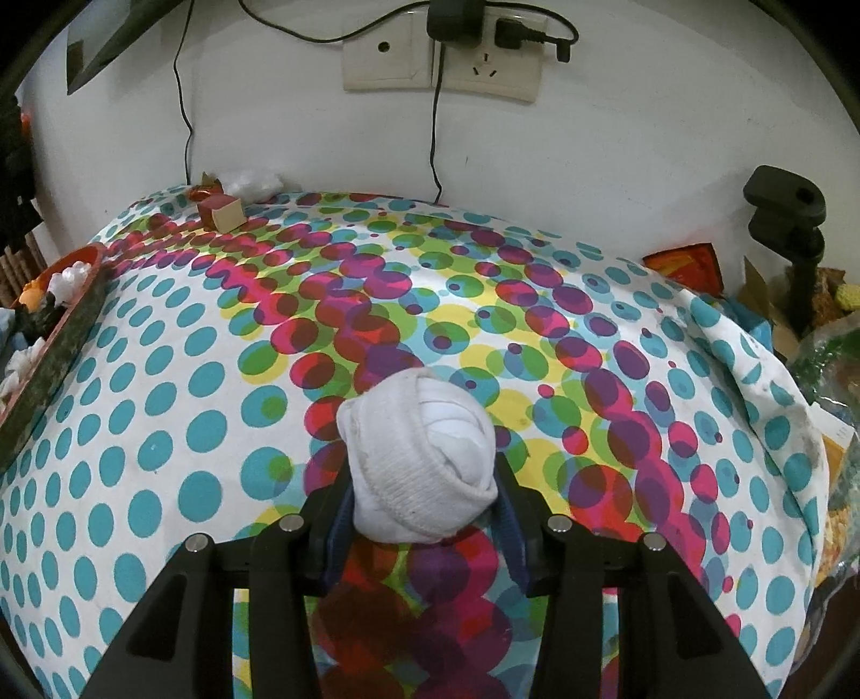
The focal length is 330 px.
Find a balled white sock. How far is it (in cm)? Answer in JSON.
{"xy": [422, 468], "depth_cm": 8.9}
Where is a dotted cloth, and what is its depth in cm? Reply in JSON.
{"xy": [160, 430], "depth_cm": 13.0}
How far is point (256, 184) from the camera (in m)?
0.31
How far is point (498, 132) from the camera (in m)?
0.24
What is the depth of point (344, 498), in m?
0.09
